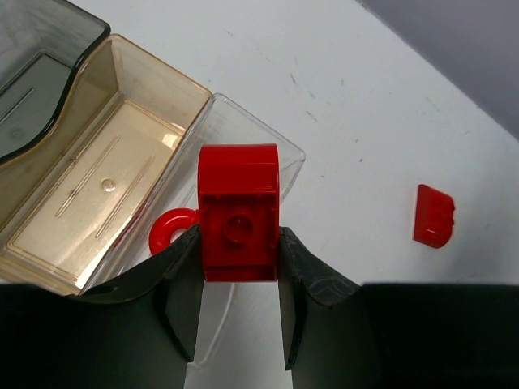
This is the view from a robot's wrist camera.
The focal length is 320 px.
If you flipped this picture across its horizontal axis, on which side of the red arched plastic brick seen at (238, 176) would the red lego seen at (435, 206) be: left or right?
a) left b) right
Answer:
b
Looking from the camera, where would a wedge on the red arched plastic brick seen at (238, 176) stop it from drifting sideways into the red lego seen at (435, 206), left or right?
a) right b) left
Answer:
a
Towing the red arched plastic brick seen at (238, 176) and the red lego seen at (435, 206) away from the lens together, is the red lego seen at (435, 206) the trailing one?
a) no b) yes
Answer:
a
